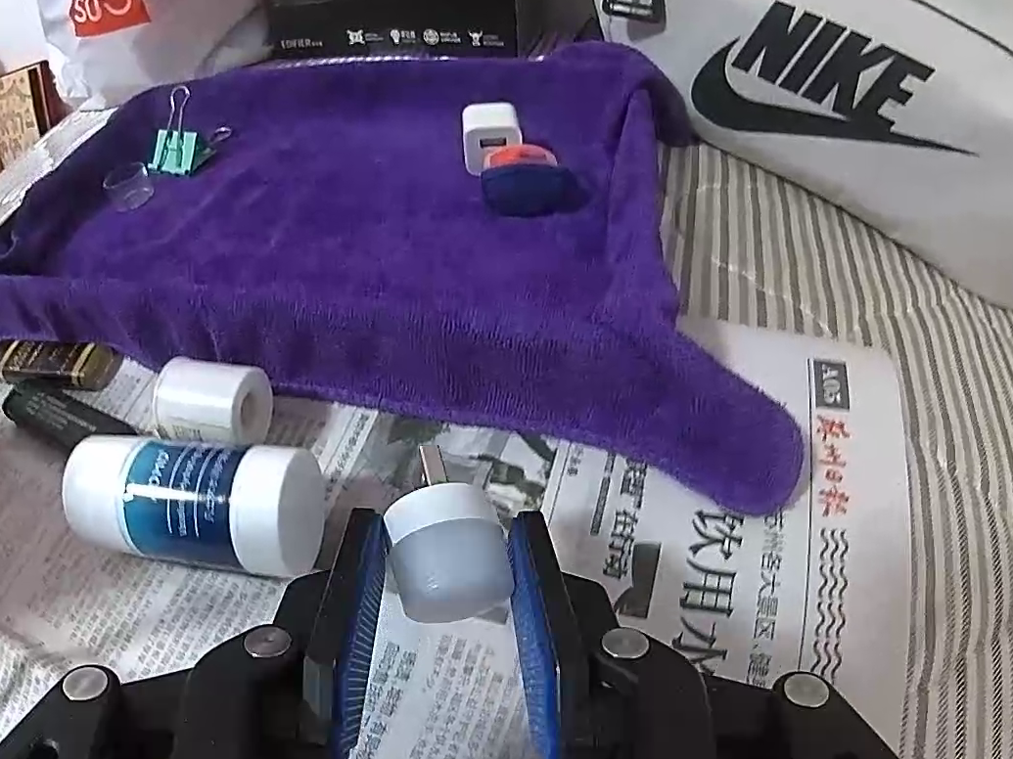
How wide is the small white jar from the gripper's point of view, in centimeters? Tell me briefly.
Approximately 2 centimeters.
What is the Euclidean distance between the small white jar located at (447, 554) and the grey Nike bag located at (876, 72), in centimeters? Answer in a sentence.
That's roughly 26 centimeters.
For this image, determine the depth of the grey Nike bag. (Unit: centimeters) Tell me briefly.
Approximately 19 centimeters.
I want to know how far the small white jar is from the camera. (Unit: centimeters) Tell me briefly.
Roughly 11 centimeters.
